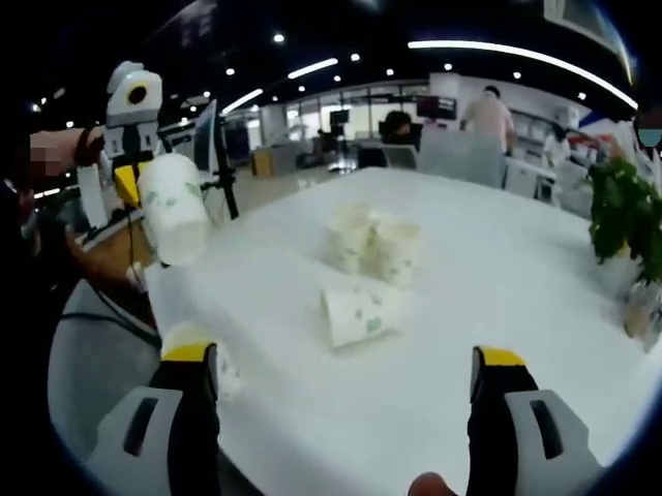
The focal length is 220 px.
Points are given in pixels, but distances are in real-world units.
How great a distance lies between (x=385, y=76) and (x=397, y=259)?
5778 millimetres

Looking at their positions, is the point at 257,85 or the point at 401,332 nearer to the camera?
the point at 401,332

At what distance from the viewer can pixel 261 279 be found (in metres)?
0.376

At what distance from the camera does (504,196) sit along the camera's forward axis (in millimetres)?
737

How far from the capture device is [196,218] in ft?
0.453

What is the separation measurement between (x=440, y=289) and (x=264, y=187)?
4.332 m

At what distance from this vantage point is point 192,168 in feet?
0.526

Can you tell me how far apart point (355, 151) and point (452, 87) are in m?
2.776

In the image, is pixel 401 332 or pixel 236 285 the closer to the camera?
pixel 401 332

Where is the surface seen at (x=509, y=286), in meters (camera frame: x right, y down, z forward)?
(0.295, 0.062, 0.298)

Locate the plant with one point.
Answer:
[627, 219]

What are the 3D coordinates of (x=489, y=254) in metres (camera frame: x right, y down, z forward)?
(0.314, 0.007, 0.387)

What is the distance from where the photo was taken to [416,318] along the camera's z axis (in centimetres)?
27.5

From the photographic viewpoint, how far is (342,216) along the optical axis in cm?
38.0

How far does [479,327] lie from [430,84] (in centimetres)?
531.7

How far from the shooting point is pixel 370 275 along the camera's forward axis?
36.6cm

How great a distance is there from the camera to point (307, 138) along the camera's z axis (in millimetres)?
4999

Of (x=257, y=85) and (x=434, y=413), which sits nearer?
(x=434, y=413)
